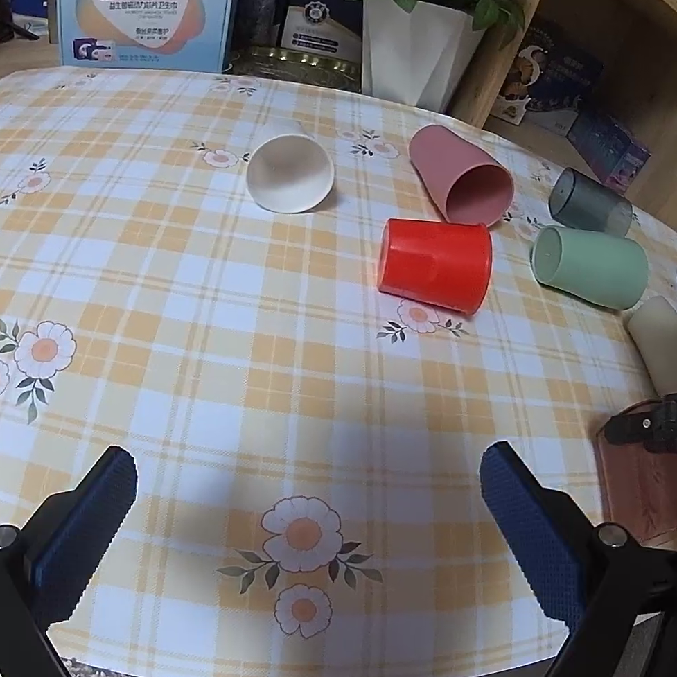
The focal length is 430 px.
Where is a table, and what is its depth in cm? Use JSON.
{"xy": [184, 350], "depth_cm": 23.6}
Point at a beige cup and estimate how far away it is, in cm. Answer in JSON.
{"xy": [673, 343], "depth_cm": 27.7}
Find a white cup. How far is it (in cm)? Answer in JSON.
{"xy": [289, 173], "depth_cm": 31.1}
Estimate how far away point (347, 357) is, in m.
0.256
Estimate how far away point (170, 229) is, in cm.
29.1
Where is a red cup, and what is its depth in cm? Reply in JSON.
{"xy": [435, 267], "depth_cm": 25.8}
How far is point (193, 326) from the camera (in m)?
0.247
